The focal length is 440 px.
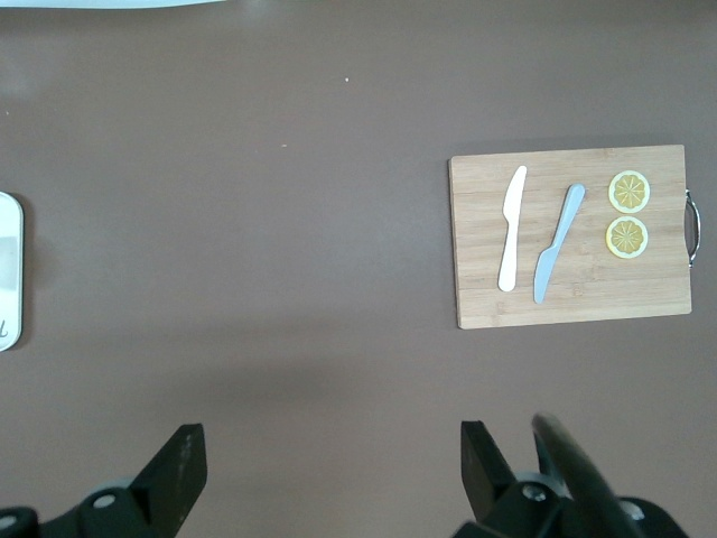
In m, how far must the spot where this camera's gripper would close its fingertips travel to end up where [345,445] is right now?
0.48

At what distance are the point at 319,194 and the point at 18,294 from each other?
1.433 ft

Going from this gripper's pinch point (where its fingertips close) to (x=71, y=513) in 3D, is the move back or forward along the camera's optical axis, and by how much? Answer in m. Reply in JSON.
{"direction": "back", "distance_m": 0.063}

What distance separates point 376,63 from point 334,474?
578 mm

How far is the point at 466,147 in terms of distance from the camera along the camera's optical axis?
0.60 metres

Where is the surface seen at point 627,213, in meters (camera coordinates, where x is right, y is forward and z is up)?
(0.371, 0.599, 0.080)

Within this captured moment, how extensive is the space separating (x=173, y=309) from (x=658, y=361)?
0.69 meters

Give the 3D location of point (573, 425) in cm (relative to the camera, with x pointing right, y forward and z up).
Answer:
(30.0, 60.9, -21.9)

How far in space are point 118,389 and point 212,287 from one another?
0.19 metres

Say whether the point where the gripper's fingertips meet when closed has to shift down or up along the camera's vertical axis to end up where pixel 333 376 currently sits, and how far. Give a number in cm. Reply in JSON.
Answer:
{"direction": "down", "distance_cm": 8.7}

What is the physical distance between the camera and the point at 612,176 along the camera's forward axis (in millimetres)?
598

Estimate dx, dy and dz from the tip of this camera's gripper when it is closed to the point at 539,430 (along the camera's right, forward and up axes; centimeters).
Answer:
(9.0, 2.9, -1.2)

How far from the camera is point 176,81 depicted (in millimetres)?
598

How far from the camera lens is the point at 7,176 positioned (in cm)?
59.4

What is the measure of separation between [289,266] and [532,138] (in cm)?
38.5

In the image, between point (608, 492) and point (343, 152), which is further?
point (343, 152)

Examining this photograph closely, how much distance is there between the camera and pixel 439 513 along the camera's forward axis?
1.991 feet

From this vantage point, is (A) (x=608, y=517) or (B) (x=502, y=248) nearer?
(A) (x=608, y=517)

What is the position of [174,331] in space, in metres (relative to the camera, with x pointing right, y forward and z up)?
(-0.260, 0.599, -0.084)

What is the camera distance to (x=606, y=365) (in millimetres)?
610

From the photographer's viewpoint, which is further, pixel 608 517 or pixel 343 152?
pixel 343 152

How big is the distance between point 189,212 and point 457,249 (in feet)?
1.22

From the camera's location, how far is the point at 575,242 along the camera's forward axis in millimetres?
597

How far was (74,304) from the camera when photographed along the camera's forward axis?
0.60 metres

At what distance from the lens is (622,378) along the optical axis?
61.1 cm
